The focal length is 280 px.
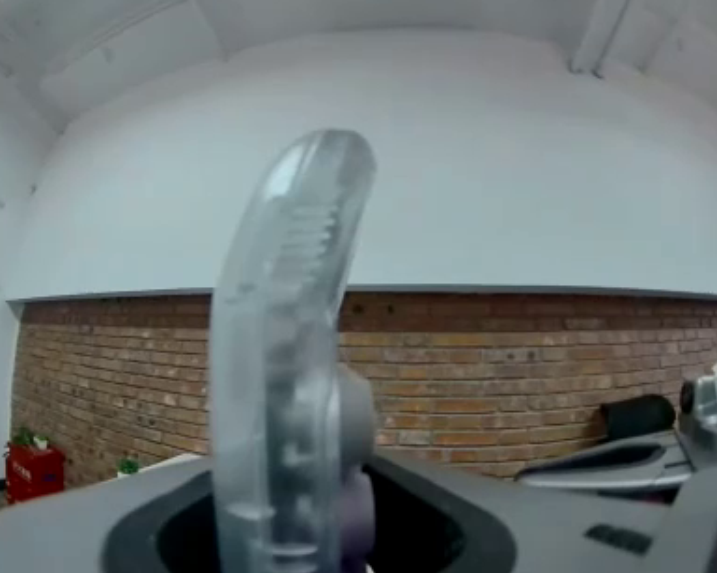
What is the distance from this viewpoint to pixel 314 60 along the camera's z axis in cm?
133.8

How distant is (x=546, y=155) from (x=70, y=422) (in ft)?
8.59

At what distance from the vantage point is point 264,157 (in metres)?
1.13

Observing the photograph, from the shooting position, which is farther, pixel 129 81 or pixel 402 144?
pixel 129 81

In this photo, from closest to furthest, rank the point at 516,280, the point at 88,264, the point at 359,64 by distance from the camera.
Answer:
the point at 516,280, the point at 88,264, the point at 359,64

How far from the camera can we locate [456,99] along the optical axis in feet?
3.85

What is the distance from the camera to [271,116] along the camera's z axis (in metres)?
1.21

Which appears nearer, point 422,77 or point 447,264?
point 447,264

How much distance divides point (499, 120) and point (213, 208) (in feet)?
4.21

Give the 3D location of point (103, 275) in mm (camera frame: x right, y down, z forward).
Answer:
(-1193, -84, 1007)

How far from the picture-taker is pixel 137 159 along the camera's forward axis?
4.015ft

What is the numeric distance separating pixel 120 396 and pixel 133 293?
505 mm

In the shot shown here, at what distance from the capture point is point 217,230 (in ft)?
3.38

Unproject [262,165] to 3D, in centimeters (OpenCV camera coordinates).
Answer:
(-39.4, -52.9, 111.8)

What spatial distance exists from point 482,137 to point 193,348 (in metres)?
1.49

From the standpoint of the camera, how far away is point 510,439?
0.88m

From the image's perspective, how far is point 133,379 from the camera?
0.98 m

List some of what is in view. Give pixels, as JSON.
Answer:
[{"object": "calculator", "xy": [294, 437]}]
